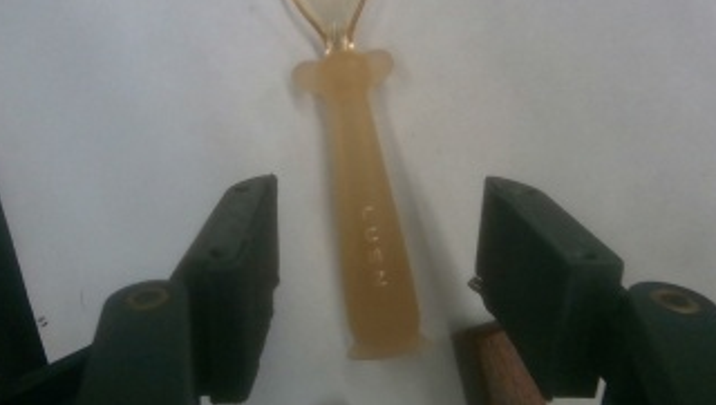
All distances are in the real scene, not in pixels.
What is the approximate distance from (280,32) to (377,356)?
0.094 metres

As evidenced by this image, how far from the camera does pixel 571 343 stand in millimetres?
72

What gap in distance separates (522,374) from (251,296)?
3.11 inches

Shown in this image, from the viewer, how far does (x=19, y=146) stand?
13.7 centimetres

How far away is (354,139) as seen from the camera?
0.129 metres

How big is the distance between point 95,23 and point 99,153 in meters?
0.040

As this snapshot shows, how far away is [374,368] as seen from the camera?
0.132 m

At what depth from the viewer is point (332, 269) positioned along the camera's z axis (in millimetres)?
134

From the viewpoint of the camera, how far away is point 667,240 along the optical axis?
13.6 cm

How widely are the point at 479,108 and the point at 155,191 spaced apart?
0.095m

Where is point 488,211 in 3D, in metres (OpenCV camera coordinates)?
(0.025, 0.002, 0.095)

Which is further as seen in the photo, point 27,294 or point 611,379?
point 27,294

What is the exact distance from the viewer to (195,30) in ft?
0.459

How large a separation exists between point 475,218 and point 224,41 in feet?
0.290

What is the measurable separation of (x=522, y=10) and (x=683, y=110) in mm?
53

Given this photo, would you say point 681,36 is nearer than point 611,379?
No

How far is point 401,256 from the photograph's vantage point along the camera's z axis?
122 millimetres

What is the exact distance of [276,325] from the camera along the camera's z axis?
13.3 centimetres

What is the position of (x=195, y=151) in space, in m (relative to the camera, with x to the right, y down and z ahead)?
(-0.047, -0.015, 0.137)

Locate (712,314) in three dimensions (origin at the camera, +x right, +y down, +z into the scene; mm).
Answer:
(45, 14, 64)

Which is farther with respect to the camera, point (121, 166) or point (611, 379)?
point (121, 166)
